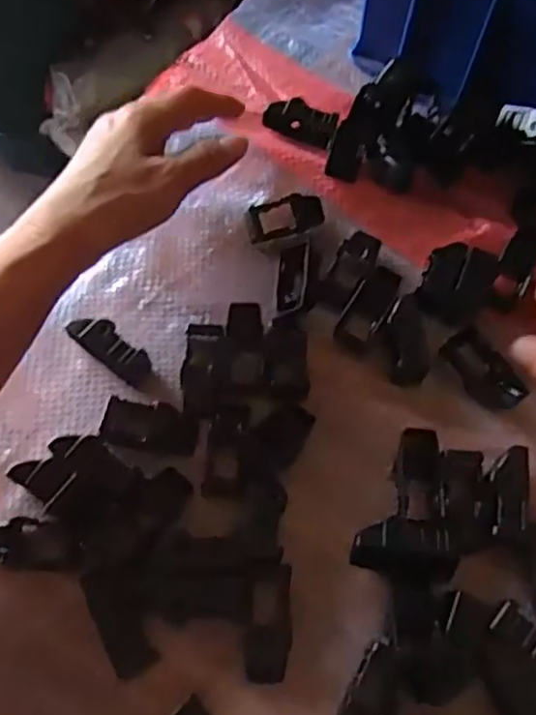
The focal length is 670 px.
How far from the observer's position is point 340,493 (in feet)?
1.182

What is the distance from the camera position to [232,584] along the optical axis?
32.1cm

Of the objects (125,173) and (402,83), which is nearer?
(125,173)

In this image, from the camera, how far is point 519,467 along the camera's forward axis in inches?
13.63

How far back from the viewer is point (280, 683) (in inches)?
12.79

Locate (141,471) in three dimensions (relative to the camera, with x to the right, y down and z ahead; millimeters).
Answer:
(-63, 56, 342)

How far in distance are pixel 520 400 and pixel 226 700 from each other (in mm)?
210

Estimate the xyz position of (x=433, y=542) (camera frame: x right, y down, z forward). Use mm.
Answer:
(80, 88, 331)

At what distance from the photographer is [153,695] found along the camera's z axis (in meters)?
0.325

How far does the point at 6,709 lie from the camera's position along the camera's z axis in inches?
12.80

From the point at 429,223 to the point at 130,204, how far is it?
0.673 ft

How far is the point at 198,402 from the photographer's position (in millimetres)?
369

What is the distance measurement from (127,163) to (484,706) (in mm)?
303

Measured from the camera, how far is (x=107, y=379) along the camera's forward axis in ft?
1.251

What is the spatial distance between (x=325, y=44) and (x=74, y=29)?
2.574 feet

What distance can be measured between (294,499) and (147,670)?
4.10 inches

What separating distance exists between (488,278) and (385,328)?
0.236 ft

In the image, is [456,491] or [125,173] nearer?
[125,173]

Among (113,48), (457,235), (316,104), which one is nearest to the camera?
(457,235)

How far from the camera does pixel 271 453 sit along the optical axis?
1.133ft

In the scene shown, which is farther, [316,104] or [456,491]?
[316,104]

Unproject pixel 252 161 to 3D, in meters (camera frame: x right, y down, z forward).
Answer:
(-0.010, -0.128, 0.432)

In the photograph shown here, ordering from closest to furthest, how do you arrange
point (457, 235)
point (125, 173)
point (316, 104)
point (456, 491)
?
point (125, 173)
point (456, 491)
point (457, 235)
point (316, 104)
